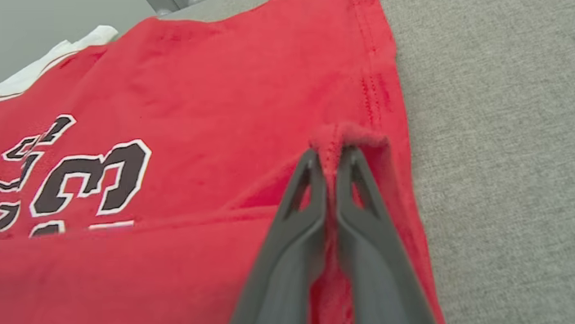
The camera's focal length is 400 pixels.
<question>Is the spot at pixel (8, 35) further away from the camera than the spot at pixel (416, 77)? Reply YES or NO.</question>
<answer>YES.</answer>
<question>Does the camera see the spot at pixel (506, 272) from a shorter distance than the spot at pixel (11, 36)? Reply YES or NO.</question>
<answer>YES.</answer>
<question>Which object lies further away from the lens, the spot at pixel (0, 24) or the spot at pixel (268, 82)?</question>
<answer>spot at pixel (0, 24)</answer>
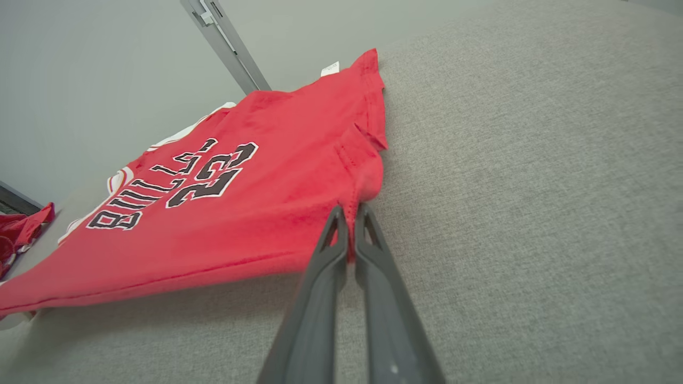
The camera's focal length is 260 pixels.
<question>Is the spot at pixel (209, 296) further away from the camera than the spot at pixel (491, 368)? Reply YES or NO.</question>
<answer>YES.</answer>
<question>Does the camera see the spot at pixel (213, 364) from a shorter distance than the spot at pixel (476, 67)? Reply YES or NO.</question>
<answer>YES.</answer>
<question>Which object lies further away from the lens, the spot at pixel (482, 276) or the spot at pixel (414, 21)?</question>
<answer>spot at pixel (414, 21)</answer>
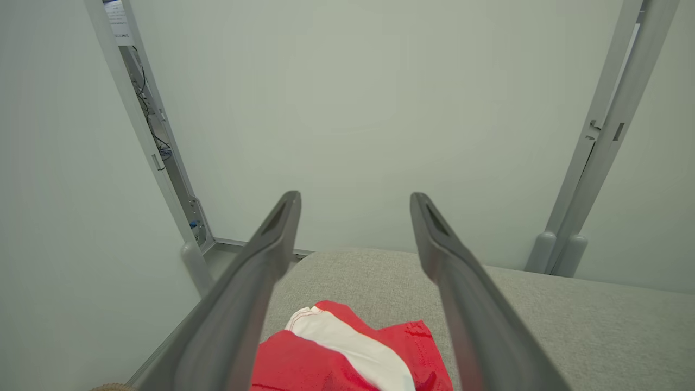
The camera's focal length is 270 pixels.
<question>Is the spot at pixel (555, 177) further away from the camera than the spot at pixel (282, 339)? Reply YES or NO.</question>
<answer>YES.</answer>
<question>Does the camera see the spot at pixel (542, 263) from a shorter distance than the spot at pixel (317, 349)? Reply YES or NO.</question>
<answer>NO.</answer>
